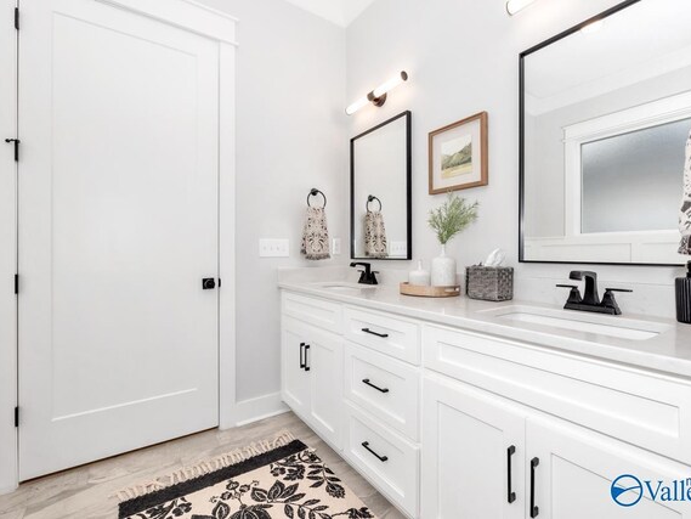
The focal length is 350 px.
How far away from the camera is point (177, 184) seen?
1941 millimetres

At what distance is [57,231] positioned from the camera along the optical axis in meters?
1.67

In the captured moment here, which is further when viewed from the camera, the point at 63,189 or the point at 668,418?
the point at 63,189

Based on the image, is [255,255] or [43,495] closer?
[43,495]

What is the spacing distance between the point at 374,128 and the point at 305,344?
1402mm

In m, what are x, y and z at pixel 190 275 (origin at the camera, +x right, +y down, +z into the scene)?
(-0.87, 0.09, 1.98)

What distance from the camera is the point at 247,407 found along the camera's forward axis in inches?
85.2

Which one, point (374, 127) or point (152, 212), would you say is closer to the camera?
point (152, 212)

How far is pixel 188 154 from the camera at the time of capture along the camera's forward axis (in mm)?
1971

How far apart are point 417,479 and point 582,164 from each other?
1276 mm

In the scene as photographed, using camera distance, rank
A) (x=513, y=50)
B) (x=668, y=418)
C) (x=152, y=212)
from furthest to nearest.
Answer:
(x=152, y=212), (x=513, y=50), (x=668, y=418)

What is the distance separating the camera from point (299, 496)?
4.90 ft

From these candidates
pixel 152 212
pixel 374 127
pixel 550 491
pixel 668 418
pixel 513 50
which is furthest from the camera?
pixel 374 127

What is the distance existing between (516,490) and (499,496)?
0.06 m

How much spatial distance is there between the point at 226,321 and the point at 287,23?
1940 millimetres

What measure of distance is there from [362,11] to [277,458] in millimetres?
2782

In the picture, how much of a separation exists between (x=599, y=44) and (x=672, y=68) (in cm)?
26

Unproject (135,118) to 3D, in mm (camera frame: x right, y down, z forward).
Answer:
(-1086, -727, 1837)

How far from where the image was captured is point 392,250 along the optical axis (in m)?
2.15

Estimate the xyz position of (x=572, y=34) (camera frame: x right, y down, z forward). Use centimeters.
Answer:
(85, -84, 132)

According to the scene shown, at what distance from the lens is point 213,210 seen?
204 cm

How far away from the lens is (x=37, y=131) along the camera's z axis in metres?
1.62

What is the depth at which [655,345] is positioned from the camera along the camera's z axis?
2.46 feet
